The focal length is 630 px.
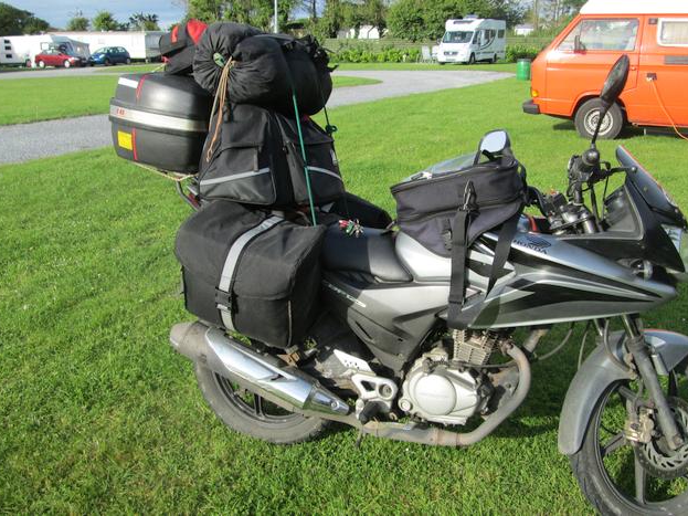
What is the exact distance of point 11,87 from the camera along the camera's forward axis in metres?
25.0

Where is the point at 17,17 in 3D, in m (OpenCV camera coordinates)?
(-37.12, -27.37, 72.57)

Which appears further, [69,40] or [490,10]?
[490,10]

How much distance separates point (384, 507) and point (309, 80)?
6.27ft

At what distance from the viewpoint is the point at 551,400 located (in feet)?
10.6

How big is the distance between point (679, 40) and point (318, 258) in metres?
9.59

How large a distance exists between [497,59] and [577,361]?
128 feet

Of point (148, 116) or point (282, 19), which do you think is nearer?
point (148, 116)

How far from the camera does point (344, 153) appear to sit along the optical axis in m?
9.52

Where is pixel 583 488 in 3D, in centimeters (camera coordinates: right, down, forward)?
(93, 89, 240)

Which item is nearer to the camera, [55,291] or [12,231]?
[55,291]

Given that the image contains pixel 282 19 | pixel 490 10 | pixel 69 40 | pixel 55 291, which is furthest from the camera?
pixel 490 10

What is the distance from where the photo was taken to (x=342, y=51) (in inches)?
1753

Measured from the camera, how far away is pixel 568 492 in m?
2.65

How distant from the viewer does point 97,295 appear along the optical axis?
182 inches

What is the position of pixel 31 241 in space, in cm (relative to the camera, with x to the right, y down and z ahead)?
(-280, -15, 572)

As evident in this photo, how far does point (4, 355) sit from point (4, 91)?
2294 centimetres

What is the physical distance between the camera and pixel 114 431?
310 cm

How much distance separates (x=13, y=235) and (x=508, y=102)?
41.9ft

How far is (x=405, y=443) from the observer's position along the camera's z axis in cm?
296

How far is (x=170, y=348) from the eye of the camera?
152 inches

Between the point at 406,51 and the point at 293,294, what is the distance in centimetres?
4537

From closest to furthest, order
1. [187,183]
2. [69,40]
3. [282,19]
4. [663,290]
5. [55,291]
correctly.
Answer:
[663,290]
[187,183]
[55,291]
[282,19]
[69,40]
